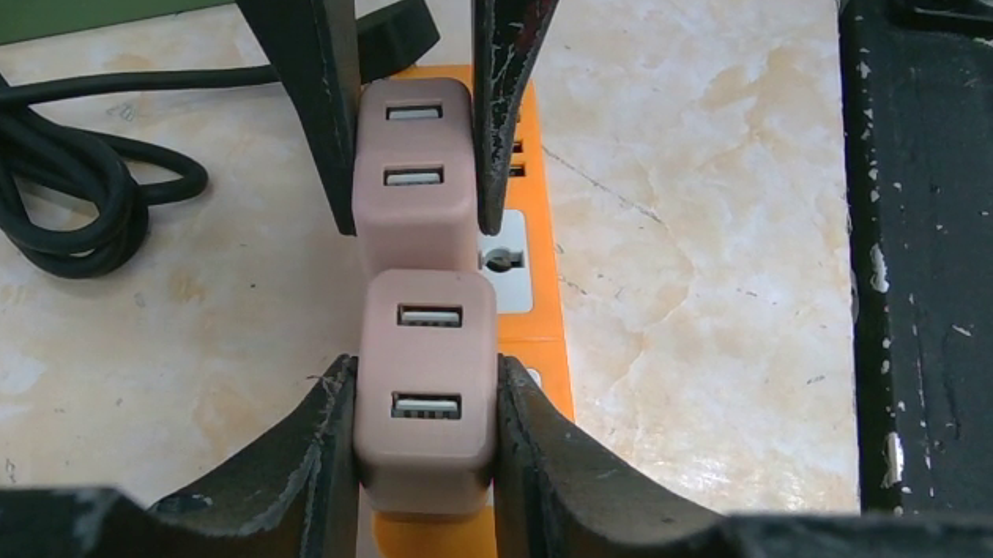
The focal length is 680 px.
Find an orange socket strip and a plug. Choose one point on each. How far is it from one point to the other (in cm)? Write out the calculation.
Orange socket strip: pixel (437, 554), depth ≈ 14.4 cm
Plug: pixel (427, 379), depth ≈ 12.2 cm
Difference in the image plane ≈ 4.0 cm
Depth difference = 14.4 − 12.2 = 2.2 cm
Distance = √(difference in the image plane² + depth difference²) = √(4.0² + 2.2²) = 4.6 cm
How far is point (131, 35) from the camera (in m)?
0.285
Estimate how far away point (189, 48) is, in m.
0.280
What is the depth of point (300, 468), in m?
0.087
